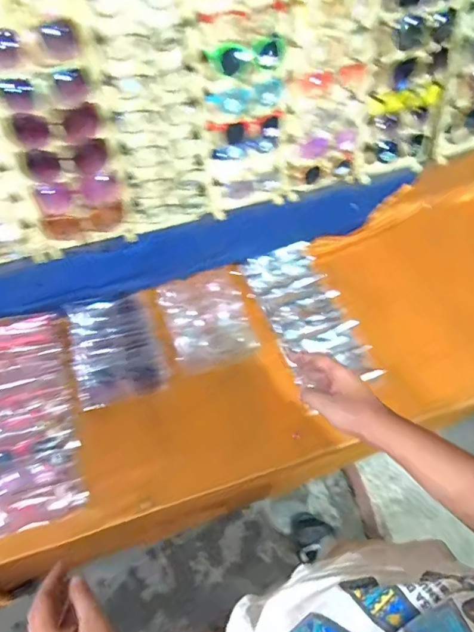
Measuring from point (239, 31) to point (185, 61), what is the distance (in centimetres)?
9.5

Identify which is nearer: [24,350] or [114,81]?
[114,81]

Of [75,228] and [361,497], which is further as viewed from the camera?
[361,497]

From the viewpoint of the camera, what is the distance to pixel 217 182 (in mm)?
861

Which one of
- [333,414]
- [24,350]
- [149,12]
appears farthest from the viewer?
[24,350]

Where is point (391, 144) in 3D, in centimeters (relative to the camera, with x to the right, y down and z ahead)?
(31.5, -34.8, 91.8)

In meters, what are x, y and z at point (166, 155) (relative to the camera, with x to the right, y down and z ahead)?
(-0.122, -0.279, 0.781)

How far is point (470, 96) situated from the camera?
90.6cm

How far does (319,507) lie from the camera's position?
1.388 m

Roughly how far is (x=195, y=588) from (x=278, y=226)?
1.046 meters

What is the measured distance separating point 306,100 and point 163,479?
729 millimetres

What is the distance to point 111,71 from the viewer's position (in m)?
0.696

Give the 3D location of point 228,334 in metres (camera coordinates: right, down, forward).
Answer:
(-0.017, 0.036, 0.861)

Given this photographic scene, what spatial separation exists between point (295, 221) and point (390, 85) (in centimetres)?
30.7

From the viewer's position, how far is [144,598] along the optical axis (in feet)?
4.228

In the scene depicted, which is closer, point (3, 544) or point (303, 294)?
point (3, 544)

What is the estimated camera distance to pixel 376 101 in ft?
2.807

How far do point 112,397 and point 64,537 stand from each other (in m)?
0.228

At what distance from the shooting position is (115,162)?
2.585 ft

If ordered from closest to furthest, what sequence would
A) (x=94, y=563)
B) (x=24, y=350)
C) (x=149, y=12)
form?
1. (x=149, y=12)
2. (x=24, y=350)
3. (x=94, y=563)

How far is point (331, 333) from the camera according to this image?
0.857 metres

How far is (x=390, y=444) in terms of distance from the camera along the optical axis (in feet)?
1.702

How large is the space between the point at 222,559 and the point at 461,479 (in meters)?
1.045
